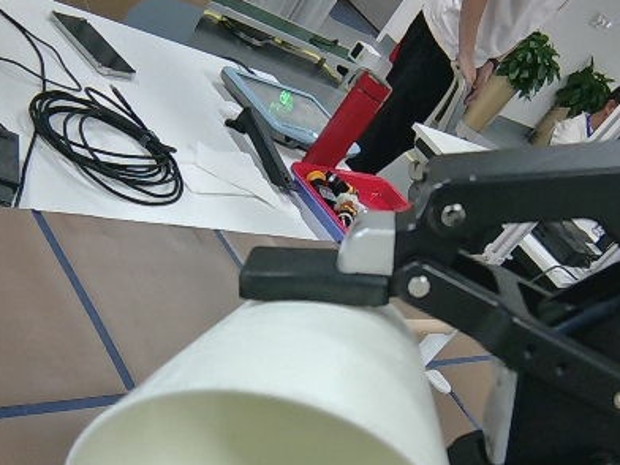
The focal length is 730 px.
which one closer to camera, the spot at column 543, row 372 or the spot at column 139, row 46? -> spot at column 543, row 372
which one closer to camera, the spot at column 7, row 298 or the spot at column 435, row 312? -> spot at column 435, row 312
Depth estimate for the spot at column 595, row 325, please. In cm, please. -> 20.1
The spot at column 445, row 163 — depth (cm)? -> 21.5
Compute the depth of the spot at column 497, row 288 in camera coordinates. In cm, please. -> 20.5
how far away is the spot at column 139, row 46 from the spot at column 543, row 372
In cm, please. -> 134.3
